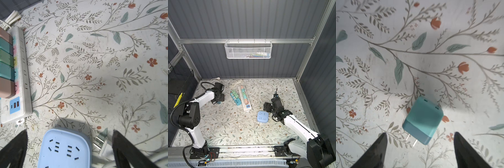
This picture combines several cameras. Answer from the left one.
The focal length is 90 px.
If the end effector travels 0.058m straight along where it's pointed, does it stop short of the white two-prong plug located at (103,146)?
Nope

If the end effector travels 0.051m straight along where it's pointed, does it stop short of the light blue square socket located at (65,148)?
Nope

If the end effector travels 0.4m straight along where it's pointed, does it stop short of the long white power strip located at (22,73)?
Nope

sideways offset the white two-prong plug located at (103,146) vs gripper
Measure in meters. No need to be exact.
Right by 0.06m

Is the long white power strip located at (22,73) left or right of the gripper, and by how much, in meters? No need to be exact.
Left by 0.13m

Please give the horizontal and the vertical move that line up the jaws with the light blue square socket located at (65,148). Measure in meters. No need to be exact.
Left by 0.01m, down by 0.09m

